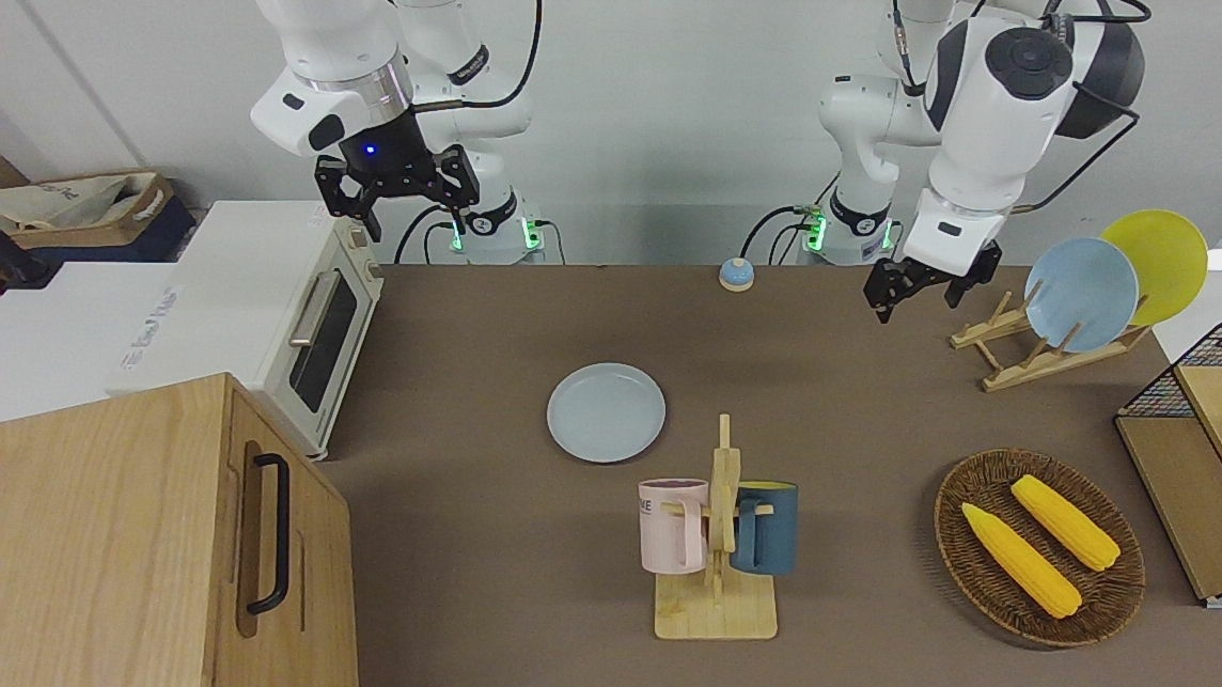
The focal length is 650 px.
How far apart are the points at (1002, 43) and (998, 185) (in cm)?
11.8
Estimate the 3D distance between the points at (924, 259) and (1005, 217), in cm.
8.9
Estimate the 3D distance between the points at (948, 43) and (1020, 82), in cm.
12.0
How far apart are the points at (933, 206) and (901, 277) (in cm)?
14.4
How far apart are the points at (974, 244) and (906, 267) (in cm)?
11.6
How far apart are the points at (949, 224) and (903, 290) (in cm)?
13.8
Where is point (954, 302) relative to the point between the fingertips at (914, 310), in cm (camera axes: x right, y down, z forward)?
4.6, -0.8, -1.0
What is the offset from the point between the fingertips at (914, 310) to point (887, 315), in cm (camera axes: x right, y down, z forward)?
-4.3, 1.0, -2.7
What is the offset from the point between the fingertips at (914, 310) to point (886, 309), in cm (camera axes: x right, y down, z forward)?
-4.7, 0.3, -3.4
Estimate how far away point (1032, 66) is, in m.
0.52
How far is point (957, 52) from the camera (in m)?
0.59
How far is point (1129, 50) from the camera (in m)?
0.57
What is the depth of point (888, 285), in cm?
73.6
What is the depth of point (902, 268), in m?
0.73
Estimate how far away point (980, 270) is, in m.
0.78
